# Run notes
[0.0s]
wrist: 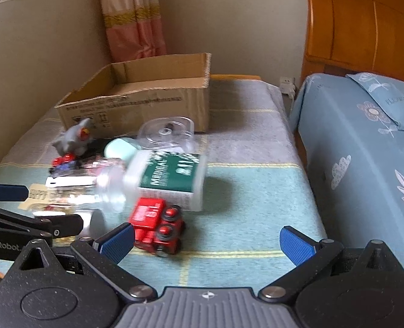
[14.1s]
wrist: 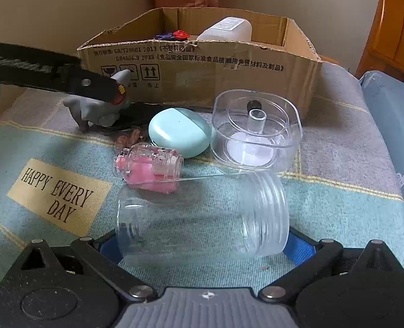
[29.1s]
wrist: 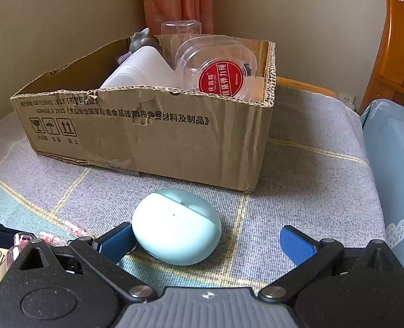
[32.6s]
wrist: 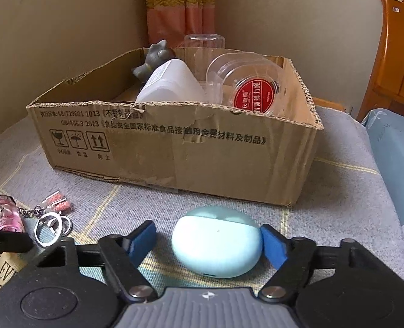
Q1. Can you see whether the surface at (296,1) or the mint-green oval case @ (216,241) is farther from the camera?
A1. the surface at (296,1)

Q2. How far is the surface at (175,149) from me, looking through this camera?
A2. The camera is 0.155 m from the surface at (175,149).

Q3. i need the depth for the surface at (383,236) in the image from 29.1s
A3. Roughly 0.136 m.

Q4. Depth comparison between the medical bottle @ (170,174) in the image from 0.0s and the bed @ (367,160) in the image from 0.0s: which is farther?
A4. The bed is deeper.

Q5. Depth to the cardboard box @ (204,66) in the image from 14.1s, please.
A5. It's roughly 0.194 m from the lens.

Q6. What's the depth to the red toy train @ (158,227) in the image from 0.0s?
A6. Its depth is about 0.194 m.

